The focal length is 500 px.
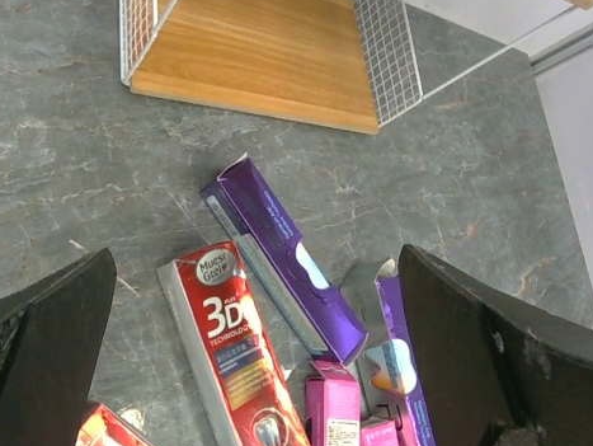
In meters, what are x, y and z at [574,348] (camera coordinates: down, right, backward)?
(0.019, 0.042, -0.078)

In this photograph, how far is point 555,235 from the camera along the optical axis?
767mm

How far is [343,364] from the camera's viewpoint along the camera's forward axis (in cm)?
42.5

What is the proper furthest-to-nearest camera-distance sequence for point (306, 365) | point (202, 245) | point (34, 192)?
point (306, 365)
point (202, 245)
point (34, 192)

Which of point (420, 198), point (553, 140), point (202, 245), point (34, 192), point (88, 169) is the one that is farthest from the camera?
point (553, 140)

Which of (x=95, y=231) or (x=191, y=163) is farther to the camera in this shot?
(x=191, y=163)

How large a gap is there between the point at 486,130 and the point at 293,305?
469mm

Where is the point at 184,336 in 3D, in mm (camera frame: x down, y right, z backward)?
(90, -89, -395)

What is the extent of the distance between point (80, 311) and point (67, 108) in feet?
1.056

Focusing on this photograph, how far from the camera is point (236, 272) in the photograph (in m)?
0.397

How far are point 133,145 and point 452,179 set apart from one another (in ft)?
1.374

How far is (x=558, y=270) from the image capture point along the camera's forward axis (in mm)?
744

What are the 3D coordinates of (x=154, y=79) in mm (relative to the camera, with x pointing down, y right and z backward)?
(-126, -125, -425)

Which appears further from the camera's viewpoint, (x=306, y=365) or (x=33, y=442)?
(x=306, y=365)

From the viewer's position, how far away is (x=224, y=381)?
0.366 m

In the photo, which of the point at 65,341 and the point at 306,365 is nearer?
the point at 65,341

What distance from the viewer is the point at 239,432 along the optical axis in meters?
0.363

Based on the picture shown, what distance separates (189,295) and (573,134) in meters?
0.749

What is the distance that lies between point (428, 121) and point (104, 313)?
595mm

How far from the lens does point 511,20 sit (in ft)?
2.590

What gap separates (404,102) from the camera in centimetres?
55.6

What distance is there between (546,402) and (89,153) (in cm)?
38.4

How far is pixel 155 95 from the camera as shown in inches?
16.99
